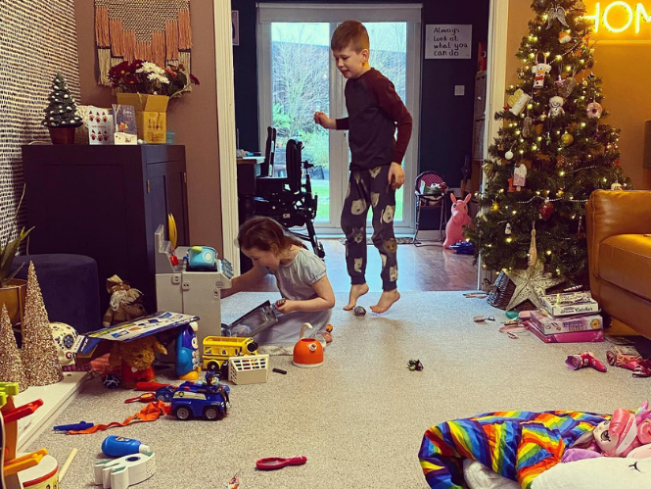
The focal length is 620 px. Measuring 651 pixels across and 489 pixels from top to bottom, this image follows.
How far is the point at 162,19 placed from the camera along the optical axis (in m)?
3.68

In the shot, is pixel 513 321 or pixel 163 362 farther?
pixel 513 321

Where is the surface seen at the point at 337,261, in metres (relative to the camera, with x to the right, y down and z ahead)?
(0.10, 0.14, 5.21)

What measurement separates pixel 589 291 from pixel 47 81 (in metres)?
3.06

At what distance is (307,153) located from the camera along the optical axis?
22.9 ft

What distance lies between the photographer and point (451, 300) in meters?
3.73

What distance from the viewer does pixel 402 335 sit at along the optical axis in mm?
3013

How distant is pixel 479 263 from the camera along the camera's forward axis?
402cm

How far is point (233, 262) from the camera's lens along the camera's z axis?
13.1ft

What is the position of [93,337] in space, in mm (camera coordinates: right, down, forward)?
(-834, 334, 2230)

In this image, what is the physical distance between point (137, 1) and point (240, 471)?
9.76 feet

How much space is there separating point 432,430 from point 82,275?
1667 millimetres

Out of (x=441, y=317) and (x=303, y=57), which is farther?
(x=303, y=57)

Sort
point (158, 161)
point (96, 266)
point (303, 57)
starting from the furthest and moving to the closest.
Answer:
point (303, 57)
point (158, 161)
point (96, 266)

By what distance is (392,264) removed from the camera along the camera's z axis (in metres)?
3.36

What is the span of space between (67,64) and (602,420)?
3354 millimetres

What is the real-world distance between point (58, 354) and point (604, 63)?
3.43 m

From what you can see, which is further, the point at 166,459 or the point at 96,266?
the point at 96,266

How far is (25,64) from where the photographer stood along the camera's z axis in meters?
3.03

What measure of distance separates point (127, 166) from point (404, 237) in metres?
4.04

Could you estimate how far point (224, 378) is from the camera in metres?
2.46

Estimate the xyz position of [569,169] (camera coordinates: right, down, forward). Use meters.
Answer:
(1.34, -0.41, 3.39)

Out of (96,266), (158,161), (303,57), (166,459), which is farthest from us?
(303,57)
